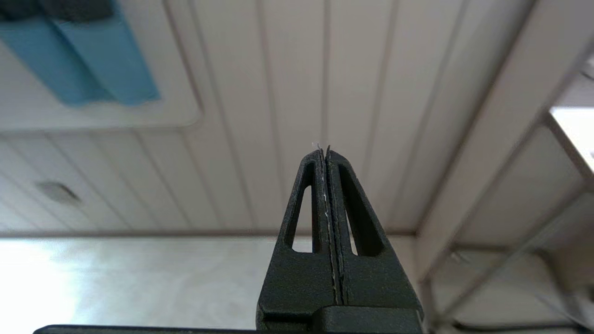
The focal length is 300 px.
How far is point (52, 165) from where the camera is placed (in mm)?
904

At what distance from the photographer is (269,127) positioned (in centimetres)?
76.8

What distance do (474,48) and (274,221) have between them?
0.786 metres

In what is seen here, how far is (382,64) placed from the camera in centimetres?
63.1

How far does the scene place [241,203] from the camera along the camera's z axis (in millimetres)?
1018

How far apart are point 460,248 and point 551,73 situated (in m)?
0.835

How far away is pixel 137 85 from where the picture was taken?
2.096 ft

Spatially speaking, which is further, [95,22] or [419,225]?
[419,225]

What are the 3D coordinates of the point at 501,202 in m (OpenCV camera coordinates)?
(0.623, 0.094, 0.929)

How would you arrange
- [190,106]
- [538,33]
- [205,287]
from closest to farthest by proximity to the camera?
[538,33] < [190,106] < [205,287]

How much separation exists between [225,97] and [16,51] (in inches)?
15.30

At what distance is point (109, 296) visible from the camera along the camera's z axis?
3.502ft

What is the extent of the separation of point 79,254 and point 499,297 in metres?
1.529

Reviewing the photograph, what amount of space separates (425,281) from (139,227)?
1046 millimetres

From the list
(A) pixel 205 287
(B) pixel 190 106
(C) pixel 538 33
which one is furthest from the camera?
(A) pixel 205 287

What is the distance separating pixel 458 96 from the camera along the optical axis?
681mm

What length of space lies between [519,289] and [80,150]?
1.430 m

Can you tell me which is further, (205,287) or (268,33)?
(205,287)

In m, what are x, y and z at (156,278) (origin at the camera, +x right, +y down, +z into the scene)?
(-0.506, 0.380, 1.089)

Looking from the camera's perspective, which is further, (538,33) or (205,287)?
(205,287)

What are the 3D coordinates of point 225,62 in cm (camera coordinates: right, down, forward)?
(-15.2, -22.9, 63.7)

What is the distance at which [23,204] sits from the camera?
1.064 m

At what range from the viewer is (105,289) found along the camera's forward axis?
1084 mm
